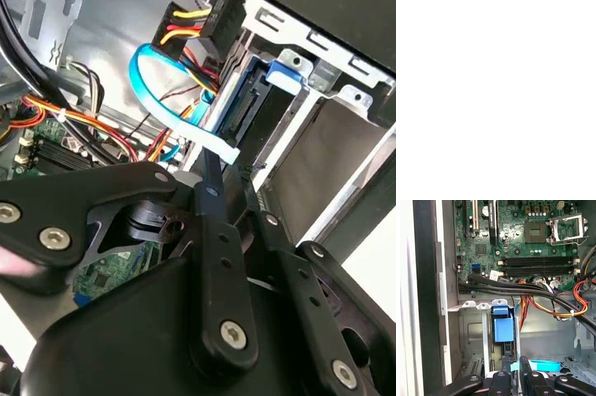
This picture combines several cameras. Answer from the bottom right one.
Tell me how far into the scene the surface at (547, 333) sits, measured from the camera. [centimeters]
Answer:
34.2 cm
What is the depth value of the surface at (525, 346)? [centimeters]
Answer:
34.2 cm
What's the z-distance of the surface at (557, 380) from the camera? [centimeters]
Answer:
10.3 cm
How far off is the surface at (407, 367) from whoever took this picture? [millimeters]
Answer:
337 mm
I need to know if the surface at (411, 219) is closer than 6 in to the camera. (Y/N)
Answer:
N
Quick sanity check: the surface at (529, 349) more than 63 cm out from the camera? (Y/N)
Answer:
N
